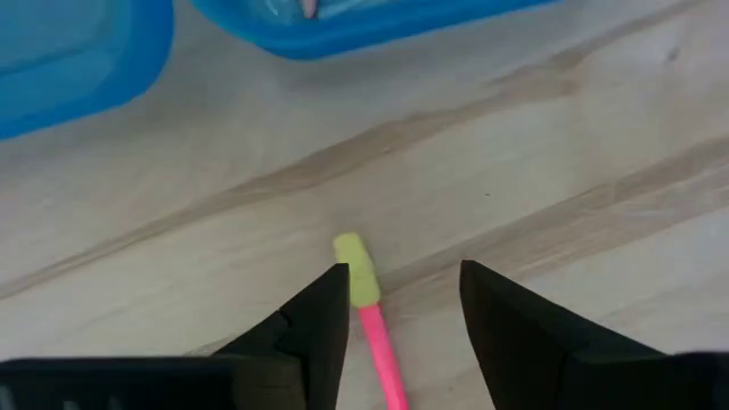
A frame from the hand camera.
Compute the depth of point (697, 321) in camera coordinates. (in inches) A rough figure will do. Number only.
6
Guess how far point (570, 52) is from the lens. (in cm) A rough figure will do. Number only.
13
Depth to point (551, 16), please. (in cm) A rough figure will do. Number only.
12
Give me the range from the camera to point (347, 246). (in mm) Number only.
131
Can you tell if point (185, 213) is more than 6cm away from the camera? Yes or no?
Yes
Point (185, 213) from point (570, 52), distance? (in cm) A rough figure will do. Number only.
15
